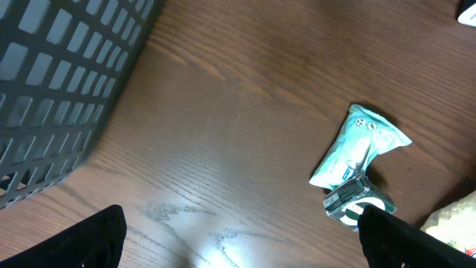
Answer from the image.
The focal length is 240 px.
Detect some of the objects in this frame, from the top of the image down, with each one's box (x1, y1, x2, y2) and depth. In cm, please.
- gray plastic basket: [0, 0, 163, 208]; 19.8 cm
- teal plastic packet: [309, 104, 412, 190]; 31.1 cm
- dark green wrapped candy: [324, 174, 396, 232]; 29.5 cm
- beige snack package: [421, 191, 476, 258]; 29.3 cm

